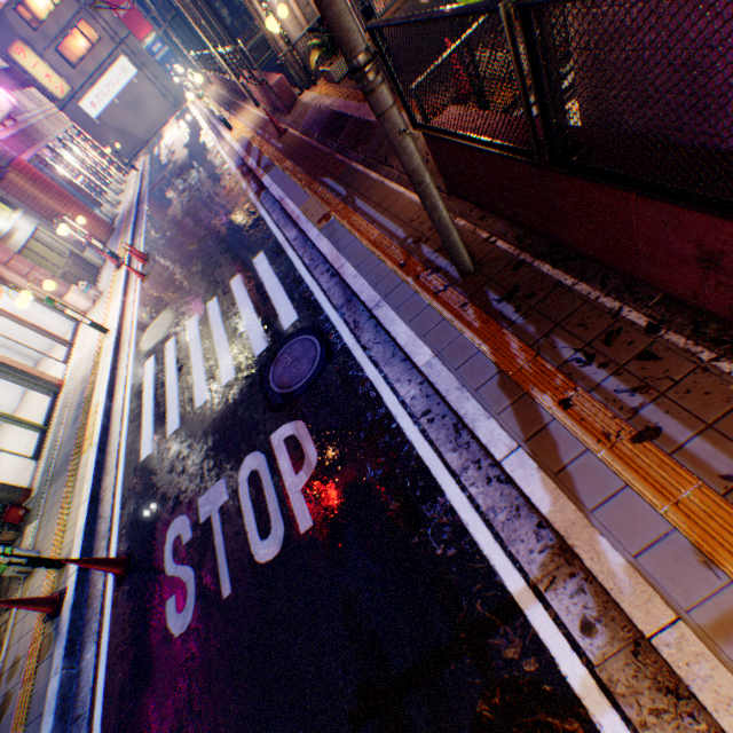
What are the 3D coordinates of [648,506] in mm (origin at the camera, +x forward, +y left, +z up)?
(2506, -1930, -959)

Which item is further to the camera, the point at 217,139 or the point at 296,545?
the point at 217,139

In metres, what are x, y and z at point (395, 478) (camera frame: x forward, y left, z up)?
(3.88, -0.31, -1.18)

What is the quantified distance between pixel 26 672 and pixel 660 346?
29.1 feet

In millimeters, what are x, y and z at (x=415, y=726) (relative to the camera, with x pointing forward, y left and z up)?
(2771, -368, -2724)

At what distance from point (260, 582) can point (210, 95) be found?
3413cm

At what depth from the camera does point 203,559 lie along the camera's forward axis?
4.79m

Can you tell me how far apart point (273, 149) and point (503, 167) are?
10142 millimetres

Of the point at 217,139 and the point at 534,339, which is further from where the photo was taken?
the point at 217,139

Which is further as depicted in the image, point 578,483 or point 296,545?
point 296,545

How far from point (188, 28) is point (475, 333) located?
6187 centimetres

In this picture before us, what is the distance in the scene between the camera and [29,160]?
58.6ft

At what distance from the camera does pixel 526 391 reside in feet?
11.0

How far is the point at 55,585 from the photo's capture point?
19.6 feet

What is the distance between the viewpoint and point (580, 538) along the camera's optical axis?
2.62 meters

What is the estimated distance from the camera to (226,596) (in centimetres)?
431

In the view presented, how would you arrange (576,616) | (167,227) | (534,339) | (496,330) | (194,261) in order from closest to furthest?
(576,616)
(534,339)
(496,330)
(194,261)
(167,227)

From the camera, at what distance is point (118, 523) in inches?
247

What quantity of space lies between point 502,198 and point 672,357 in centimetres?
241

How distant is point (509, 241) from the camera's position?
4355 mm

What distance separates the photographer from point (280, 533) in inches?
171

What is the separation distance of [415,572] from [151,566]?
13.7ft

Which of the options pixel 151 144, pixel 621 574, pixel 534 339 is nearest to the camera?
pixel 621 574
